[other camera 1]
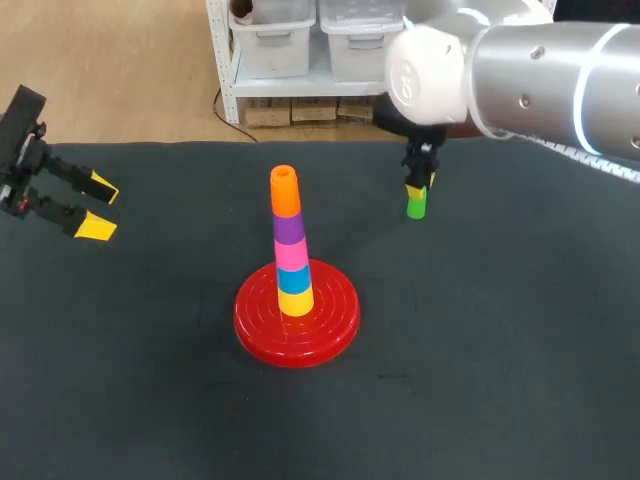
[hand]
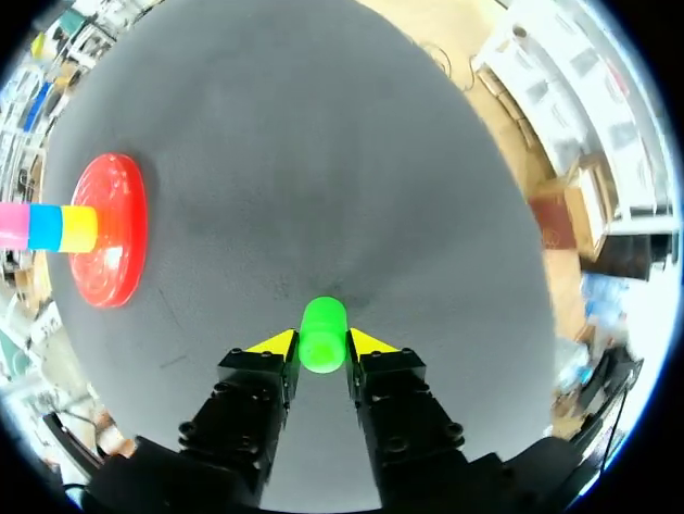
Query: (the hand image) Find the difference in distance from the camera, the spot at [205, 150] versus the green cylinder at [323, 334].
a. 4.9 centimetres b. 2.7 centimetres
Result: a
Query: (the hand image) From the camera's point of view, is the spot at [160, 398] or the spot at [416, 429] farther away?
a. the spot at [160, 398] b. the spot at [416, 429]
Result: a
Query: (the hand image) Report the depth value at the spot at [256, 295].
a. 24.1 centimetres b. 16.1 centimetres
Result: b
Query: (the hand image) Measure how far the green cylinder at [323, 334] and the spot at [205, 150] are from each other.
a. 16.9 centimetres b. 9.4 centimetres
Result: a
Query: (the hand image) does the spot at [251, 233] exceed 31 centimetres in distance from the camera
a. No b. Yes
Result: a
